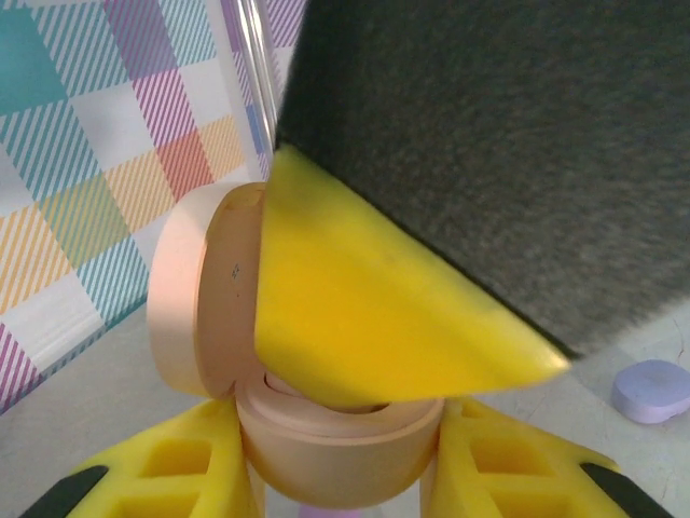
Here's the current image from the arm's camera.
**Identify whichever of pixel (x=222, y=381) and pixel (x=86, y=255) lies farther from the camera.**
pixel (x=86, y=255)

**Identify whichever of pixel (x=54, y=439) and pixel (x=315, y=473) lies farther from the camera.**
pixel (x=54, y=439)

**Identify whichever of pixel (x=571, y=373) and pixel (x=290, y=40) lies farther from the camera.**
pixel (x=290, y=40)

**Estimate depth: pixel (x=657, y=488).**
28.2 centimeters

